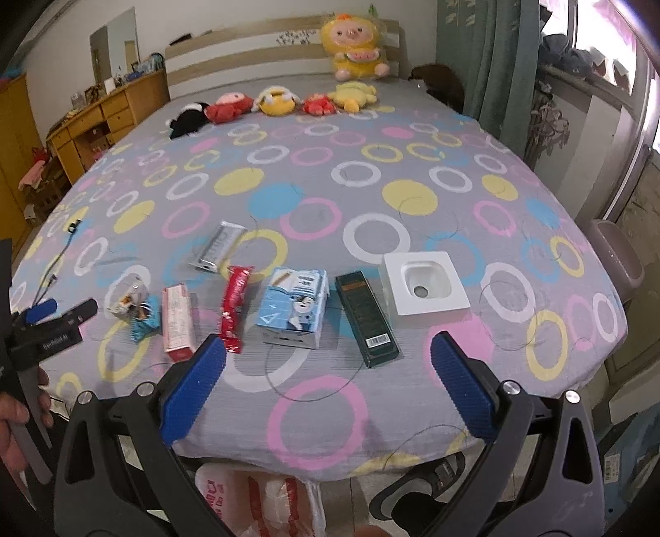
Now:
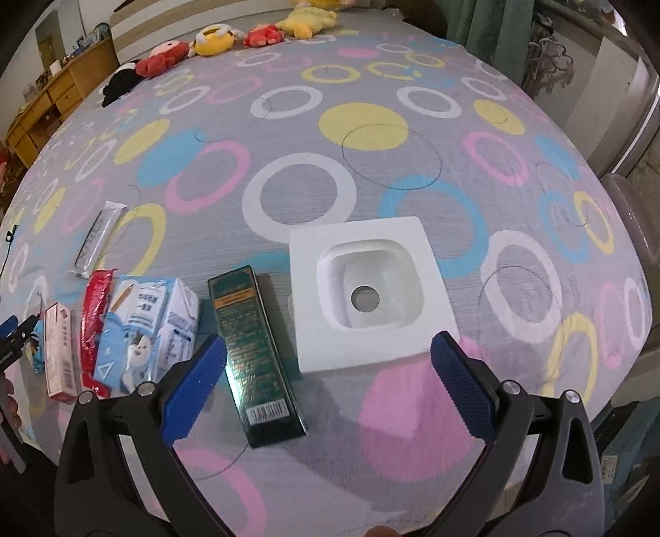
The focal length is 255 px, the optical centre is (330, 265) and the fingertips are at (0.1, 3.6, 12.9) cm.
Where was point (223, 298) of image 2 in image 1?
[347, 285]
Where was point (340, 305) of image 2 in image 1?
[409, 293]
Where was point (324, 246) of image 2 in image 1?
[402, 262]
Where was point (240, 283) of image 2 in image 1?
[356, 279]
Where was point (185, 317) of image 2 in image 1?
[326, 293]
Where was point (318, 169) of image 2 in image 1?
[387, 224]
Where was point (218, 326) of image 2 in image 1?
[346, 299]
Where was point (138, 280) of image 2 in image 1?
[293, 269]
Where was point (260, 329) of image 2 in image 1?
[371, 301]
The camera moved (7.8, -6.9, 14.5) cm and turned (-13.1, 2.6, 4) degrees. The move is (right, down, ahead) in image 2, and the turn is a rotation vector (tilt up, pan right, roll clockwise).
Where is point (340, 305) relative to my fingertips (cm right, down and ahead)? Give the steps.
In image 1: (409, 293)
Lens distortion: small
With the camera's turn undone = (409, 293) rotated by (13.1, -2.6, -4) degrees = (396, 229)
Disparity in y = 229 - 305 = -76 px
Pixels from centre = 229 - 265 = -36 px
Depth = (focal length * move down - pixels from centre * move ahead) / disparity = (255 * (-6.9) - (-36) * 14.5) / (-76) = (-1759.5 - (-522)) / (-76) = -1237.5 / (-76) = 16.3 cm
Right of the camera = (x - centre x) * depth / focal length = (340 - 330) * 16.3 / 255 = 0.6 cm
Down from the camera = (y - centre y) * depth / focal length = (305 - 265) * 16.3 / 255 = 2.6 cm
Offset = (right, down, depth) - fingertips = (0.6, 2.6, 16.3) - (0.1, 3.6, 12.9) = (0.5, -1.0, 3.4) cm
Between the fingers? no
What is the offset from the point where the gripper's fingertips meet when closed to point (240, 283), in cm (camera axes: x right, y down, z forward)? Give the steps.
In image 1: (356, 279)
Lens distortion: small
With the camera's turn undone = (356, 279) rotated by (13.1, -2.6, -4) degrees = (343, 219)
Disparity in x = 343 - 240 = 103 px
Pixels from centre = 343 - 330 = 13 px
Depth = (focal length * move right - pixels from centre * move ahead) / disparity = (255 * 7.8 - 13 * 14.5) / 103 = (1989 - 188.5) / 103 = 1800.5 / 103 = 17.5 cm
Right of the camera: about -6.5 cm
Down from the camera: about 1.3 cm
Offset = (right, down, depth) - fingertips = (-6.5, 1.3, 17.5) - (0.1, 3.6, 12.9) = (-6.6, -2.3, 4.6) cm
Between the fingers? no
